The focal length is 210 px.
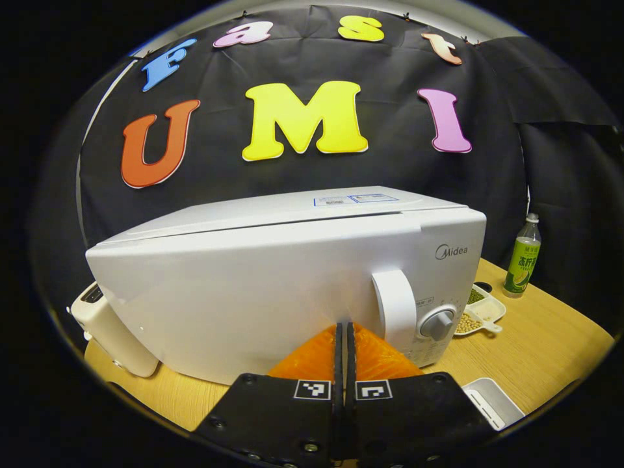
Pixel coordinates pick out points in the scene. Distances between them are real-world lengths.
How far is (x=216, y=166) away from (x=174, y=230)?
0.418 meters

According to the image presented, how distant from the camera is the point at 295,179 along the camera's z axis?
0.516m

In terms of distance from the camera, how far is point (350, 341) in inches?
4.29

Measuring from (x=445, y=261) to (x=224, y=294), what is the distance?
152mm

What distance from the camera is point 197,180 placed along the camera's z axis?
0.477 m

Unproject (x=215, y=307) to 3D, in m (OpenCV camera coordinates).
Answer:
(-0.071, 0.058, 0.129)

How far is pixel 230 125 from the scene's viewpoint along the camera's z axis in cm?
46.1

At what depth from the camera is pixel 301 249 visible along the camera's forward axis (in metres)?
0.116

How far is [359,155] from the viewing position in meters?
0.509

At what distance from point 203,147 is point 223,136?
64 mm

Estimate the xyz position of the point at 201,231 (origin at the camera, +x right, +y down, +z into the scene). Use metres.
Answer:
(-0.078, -0.002, 0.132)

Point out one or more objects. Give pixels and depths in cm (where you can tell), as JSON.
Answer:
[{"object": "control knob", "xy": [437, 323], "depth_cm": 13.1}, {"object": "microwave oven", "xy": [286, 280], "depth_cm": 12.2}, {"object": "white rectangular tray", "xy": [493, 403]}, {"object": "cream toaster", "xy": [105, 328]}, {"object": "door handle", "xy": [394, 309], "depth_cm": 10.7}]

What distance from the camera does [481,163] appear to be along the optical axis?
1.605ft

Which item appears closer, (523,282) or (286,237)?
(286,237)

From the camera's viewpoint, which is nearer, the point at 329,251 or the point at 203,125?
the point at 329,251

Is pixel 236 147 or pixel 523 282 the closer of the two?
pixel 523 282

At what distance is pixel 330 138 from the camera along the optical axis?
1.626 feet

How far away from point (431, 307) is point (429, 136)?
23.67 inches
